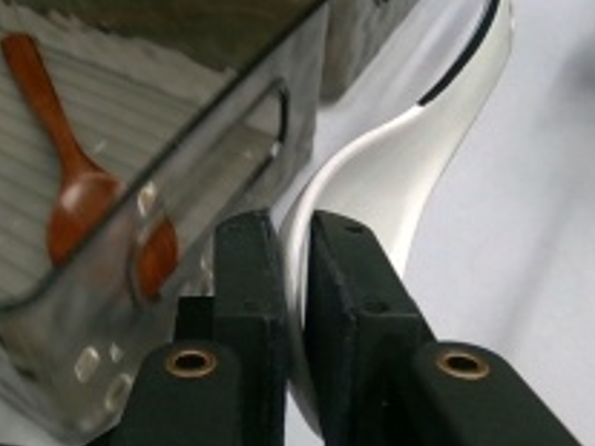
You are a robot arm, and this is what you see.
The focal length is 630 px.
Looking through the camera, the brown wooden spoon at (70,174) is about 238 mm away.
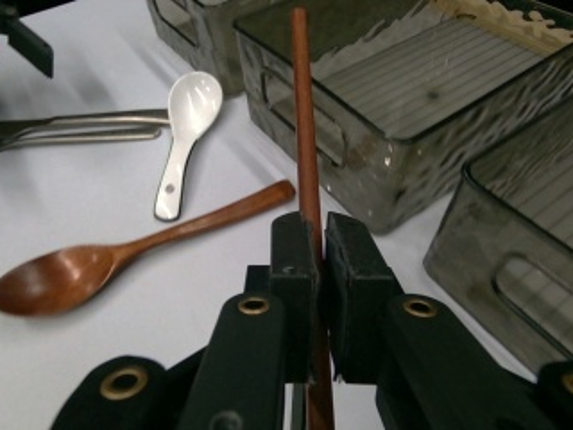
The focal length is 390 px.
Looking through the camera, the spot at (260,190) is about 253 mm away.
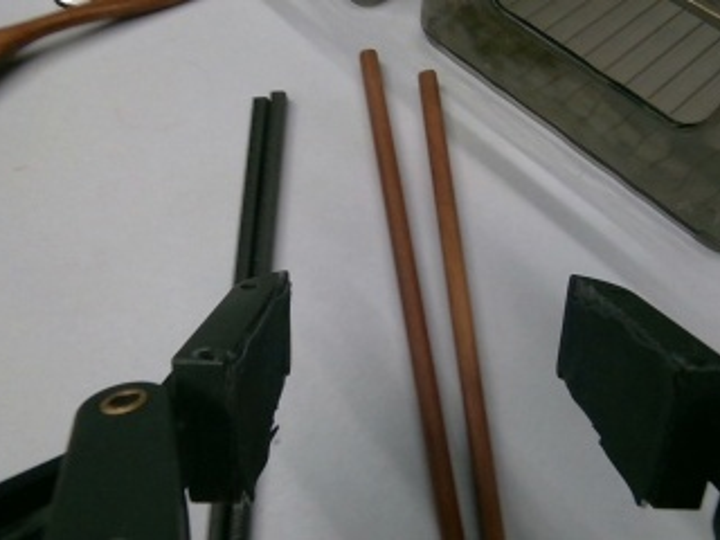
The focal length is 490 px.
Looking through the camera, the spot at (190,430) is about 69 mm away.
